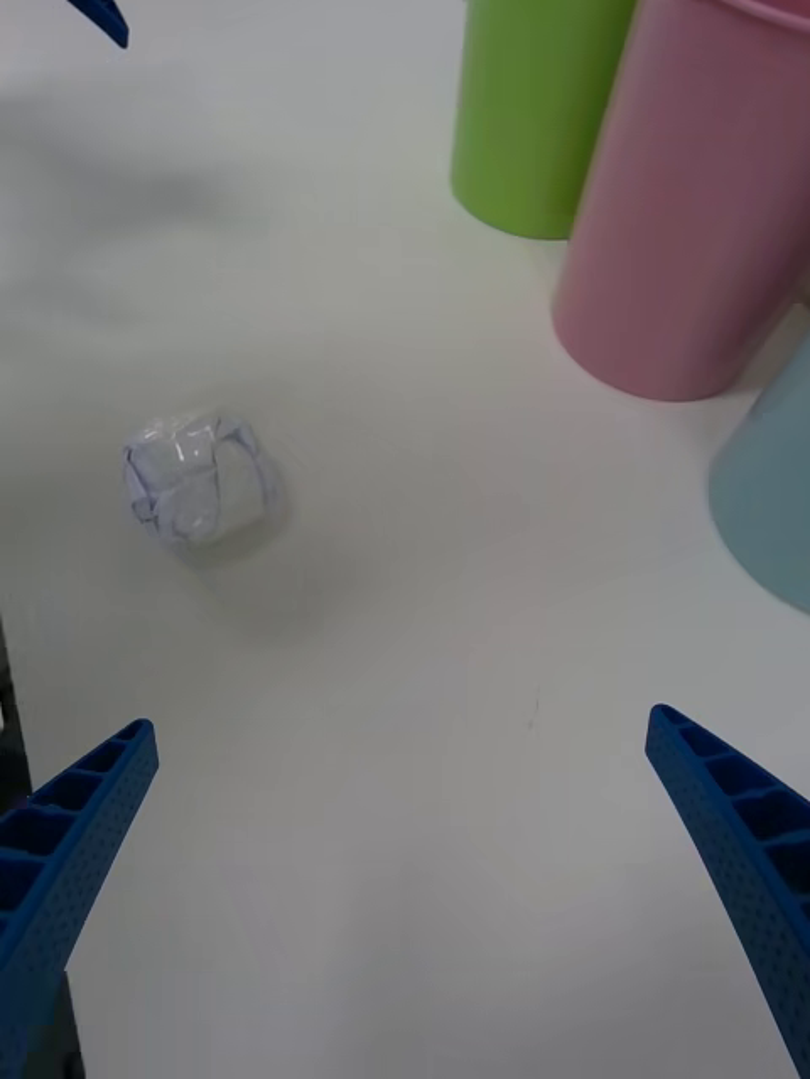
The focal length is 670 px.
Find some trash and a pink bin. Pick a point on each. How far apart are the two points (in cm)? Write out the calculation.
Trash: at (198, 481), depth ≈ 33.7 cm
Pink bin: at (692, 204), depth ≈ 34.4 cm
Difference in the image plane ≈ 29.5 cm
Depth difference = 34.4 - 33.7 = 0.7 cm
Distance = sqrt(difference in the image plane^2 + depth difference^2) = sqrt(29.5^2 + 0.7^2) = 29.5 cm
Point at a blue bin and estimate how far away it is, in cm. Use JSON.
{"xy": [768, 491], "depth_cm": 36.2}
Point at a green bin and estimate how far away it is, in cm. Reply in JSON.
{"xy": [540, 118], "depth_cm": 45.1}
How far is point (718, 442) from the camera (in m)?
0.441
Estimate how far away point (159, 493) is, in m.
0.337
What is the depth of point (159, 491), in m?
0.336
